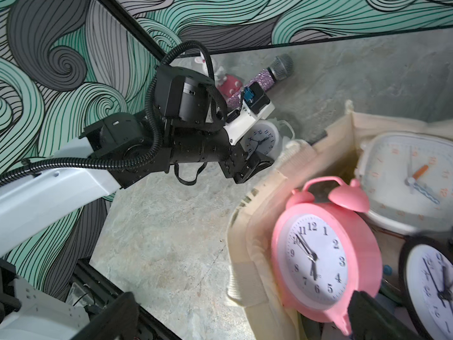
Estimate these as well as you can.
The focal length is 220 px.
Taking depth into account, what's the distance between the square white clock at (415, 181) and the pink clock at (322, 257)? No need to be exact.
About 0.11 metres apart.

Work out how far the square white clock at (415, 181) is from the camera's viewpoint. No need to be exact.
The square white clock at (415, 181) sits about 0.20 metres away.

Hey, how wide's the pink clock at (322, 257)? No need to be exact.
That'd be about 0.11 metres.

